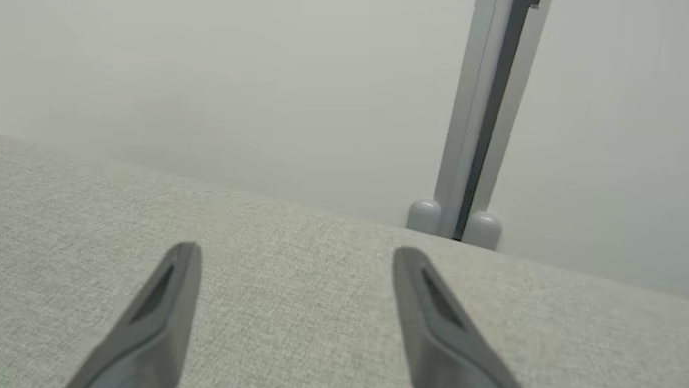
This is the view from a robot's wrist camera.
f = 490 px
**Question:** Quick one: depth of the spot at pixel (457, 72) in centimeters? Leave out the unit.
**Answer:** 54

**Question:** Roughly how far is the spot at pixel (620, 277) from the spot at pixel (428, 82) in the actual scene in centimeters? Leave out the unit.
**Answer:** 31

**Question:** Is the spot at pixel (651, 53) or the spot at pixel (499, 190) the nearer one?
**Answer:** spot at pixel (651, 53)

